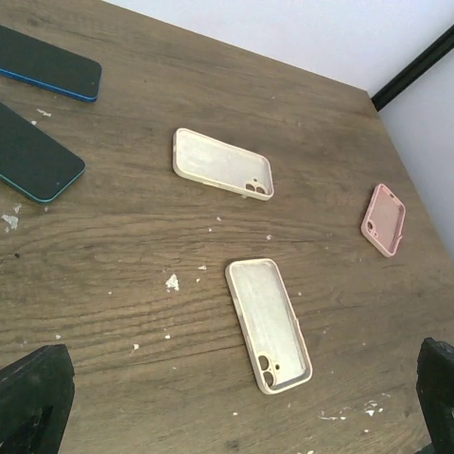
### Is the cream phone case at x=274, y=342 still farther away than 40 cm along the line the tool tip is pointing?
No

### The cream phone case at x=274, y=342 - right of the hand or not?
Yes

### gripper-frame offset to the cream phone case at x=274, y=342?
Right by 3.7 cm; down by 22.8 cm; forward by 26.3 cm

